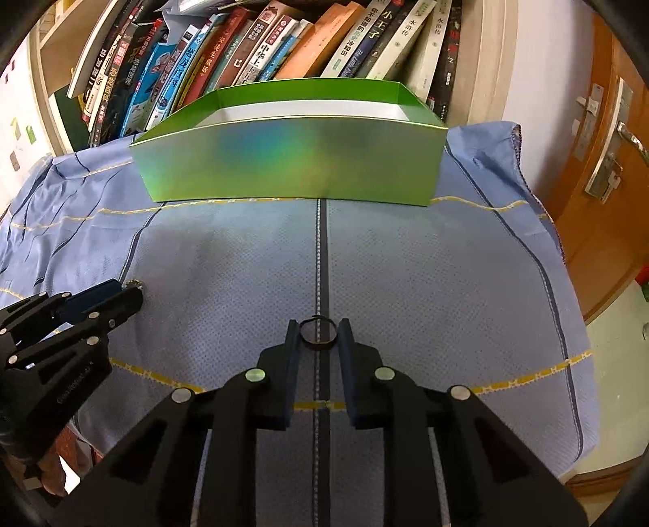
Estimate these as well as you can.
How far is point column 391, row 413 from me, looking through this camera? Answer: around 6 centimeters
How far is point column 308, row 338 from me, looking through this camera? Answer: around 13 centimeters
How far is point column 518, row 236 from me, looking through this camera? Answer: around 17 centimeters
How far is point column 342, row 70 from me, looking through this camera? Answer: around 27 centimeters
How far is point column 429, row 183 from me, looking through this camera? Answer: around 18 centimeters
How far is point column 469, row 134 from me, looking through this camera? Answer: around 24 centimeters
